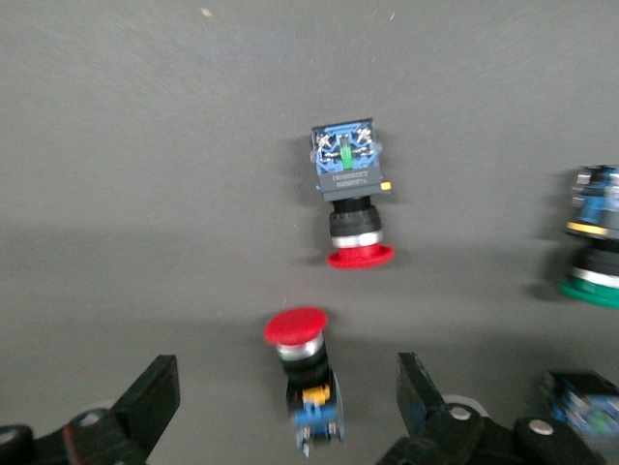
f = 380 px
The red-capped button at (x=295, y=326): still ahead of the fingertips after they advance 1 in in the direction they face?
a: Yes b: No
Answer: a: Yes
